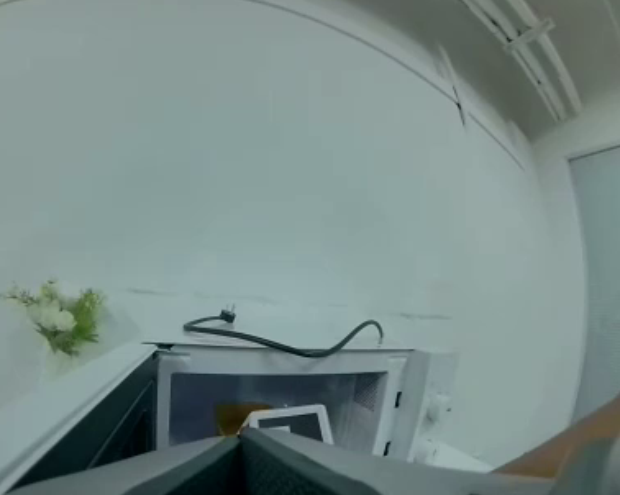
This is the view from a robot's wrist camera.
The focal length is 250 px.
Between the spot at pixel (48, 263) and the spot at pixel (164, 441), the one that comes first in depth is the spot at pixel (164, 441).
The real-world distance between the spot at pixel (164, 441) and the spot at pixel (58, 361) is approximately 33.1 cm.
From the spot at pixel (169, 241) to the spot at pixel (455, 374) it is 59.9 cm.
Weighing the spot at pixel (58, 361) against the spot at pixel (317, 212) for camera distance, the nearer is the spot at pixel (58, 361).
